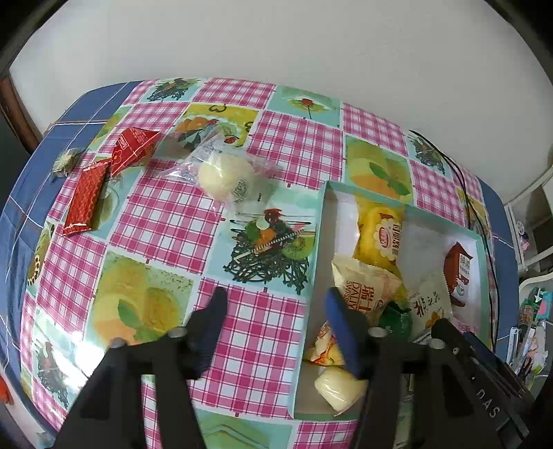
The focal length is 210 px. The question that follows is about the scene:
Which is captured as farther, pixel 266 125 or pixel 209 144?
pixel 266 125

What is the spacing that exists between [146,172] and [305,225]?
0.205 m

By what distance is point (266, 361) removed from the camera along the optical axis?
168 millimetres

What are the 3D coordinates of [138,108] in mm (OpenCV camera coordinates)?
(-244, -228, 266)

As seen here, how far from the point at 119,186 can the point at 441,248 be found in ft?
1.440

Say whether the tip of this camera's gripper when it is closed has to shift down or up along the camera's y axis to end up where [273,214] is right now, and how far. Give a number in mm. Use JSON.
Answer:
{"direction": "up", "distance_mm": 59}

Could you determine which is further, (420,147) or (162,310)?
(420,147)

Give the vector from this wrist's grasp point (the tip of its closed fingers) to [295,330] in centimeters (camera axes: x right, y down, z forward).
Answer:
(1.9, 5.1, 5.1)

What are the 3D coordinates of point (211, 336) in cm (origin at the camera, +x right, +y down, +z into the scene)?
(-2.7, 4.2, 8.0)

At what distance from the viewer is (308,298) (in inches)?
6.57

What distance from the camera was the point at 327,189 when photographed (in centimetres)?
21.9

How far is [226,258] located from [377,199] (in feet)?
0.561

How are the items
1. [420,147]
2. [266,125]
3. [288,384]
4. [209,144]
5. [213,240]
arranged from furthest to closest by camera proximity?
[420,147] → [266,125] → [213,240] → [209,144] → [288,384]

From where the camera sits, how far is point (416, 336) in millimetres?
169

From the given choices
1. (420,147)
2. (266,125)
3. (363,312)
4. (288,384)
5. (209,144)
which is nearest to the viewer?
(363,312)

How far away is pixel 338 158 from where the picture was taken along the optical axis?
0.841 feet

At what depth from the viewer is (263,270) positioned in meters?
0.199

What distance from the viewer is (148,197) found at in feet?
0.695

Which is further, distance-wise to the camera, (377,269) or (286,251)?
(286,251)

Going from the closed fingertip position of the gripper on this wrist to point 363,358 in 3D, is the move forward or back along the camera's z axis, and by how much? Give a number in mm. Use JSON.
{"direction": "back", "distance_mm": 65}

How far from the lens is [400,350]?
6.3 centimetres

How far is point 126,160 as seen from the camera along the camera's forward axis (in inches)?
7.21

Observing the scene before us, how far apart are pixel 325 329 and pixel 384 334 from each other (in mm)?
98

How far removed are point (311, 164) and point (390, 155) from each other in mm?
141

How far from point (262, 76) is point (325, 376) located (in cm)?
43.8

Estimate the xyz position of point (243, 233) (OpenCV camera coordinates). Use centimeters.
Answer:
(-3.2, -0.3, 21.0)

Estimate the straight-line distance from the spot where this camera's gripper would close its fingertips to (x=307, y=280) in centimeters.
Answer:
7.7
